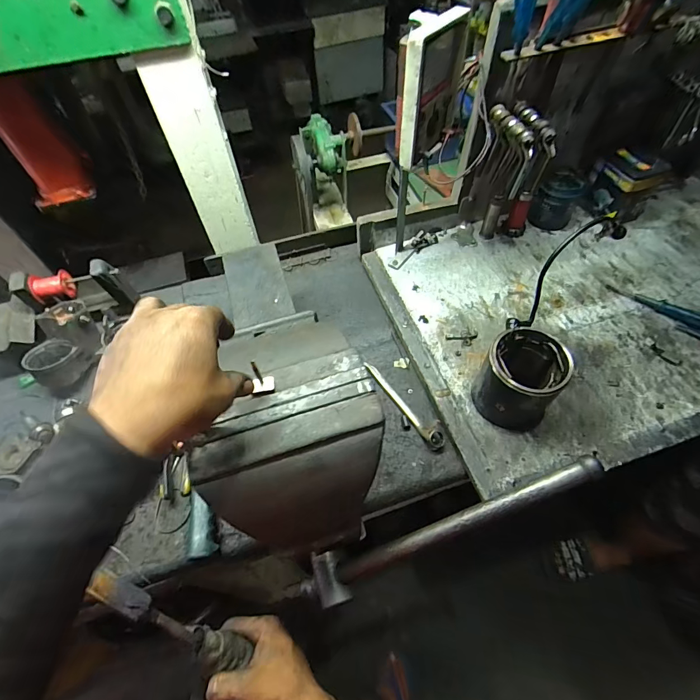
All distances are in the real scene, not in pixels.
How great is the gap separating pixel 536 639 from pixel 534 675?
0.303ft

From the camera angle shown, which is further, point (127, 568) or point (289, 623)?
point (289, 623)

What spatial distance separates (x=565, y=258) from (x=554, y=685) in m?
1.265

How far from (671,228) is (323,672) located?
1.423 meters

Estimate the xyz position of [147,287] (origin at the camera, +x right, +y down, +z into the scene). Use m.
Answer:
(-0.574, -0.178, 1.078)

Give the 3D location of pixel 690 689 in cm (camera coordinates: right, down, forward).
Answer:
(103.7, 103.2, 115.7)

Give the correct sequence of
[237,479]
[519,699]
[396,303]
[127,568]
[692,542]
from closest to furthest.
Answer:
1. [237,479]
2. [127,568]
3. [396,303]
4. [692,542]
5. [519,699]

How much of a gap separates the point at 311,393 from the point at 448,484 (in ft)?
1.124

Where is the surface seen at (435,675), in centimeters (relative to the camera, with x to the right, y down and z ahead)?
(26.8, 102.3, 119.6)

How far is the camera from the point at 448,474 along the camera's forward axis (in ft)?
2.016

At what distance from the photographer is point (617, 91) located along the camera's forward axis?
0.722 metres

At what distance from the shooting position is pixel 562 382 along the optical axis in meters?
0.529

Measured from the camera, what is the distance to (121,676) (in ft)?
3.543

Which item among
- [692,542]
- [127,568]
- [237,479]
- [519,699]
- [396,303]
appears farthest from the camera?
[519,699]

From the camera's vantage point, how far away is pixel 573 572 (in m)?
1.256

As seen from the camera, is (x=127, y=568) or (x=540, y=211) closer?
(x=127, y=568)

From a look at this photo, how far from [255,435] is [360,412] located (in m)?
0.106

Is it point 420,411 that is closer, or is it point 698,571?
point 420,411

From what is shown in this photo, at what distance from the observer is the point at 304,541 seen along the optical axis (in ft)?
1.369

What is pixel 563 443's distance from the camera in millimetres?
603

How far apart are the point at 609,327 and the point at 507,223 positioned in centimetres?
32.5

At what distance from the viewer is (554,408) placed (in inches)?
25.15

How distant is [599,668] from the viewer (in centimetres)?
128.0
